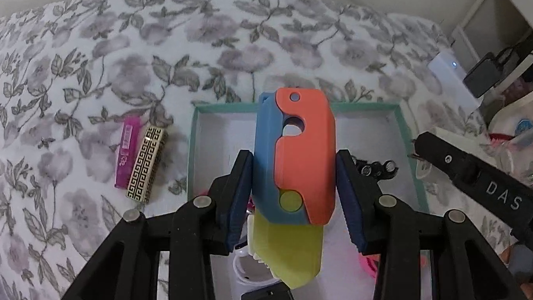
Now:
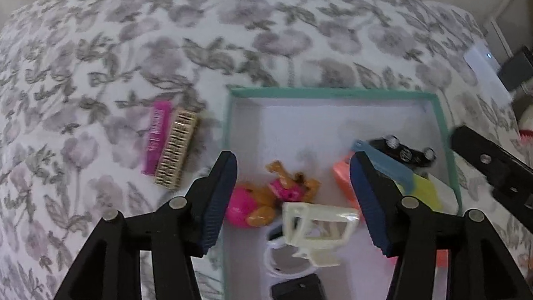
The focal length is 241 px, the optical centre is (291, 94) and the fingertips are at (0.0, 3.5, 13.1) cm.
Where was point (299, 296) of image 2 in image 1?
out of view
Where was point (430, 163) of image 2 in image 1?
[392, 174]
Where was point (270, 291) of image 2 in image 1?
[240, 299]
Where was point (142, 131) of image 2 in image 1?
[114, 146]
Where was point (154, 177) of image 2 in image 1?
[126, 190]
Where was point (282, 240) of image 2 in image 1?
[246, 249]
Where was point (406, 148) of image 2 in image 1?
[365, 163]
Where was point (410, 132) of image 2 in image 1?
[373, 143]
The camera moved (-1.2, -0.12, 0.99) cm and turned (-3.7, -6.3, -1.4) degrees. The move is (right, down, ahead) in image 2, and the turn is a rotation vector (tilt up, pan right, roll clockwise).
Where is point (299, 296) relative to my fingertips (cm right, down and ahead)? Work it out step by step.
In image 1: out of view, so can't triangulate
Depth by eye ≈ 14.1 cm
Right of the camera ≈ 0.7 cm
Down from the camera ≈ 15.9 cm
Offset = (right, down, depth) − fingertips = (0.7, 15.9, 14.1) − (0.0, 3.5, 13.1) = (0.7, 12.4, 1.0) cm
Is that point where the fingertips would close? no
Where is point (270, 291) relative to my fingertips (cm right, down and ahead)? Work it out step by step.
In image 1: (240, 299)
Lens distortion: too large to triangulate
Depth by eye ≈ 15.0 cm
Right of the camera ≈ -1.8 cm
Down from the camera ≈ 16.4 cm
Offset = (right, down, depth) − fingertips = (-1.8, 16.4, 15.0) − (0.0, 3.5, 13.1) = (-1.8, 12.9, 1.9) cm
Is that point where the fingertips would close? no
